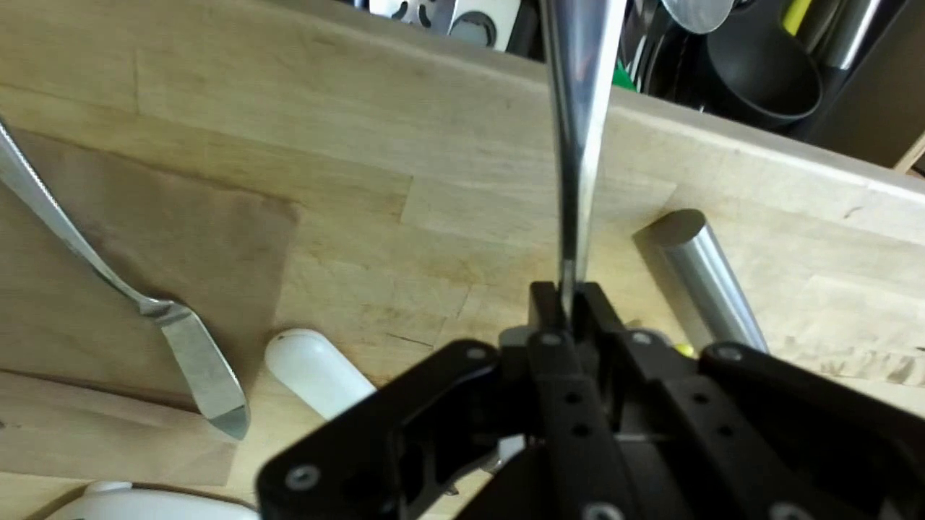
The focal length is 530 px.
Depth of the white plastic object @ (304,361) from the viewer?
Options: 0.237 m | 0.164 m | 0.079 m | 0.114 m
0.237 m
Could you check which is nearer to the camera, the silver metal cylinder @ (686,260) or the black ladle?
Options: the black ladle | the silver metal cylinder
the silver metal cylinder
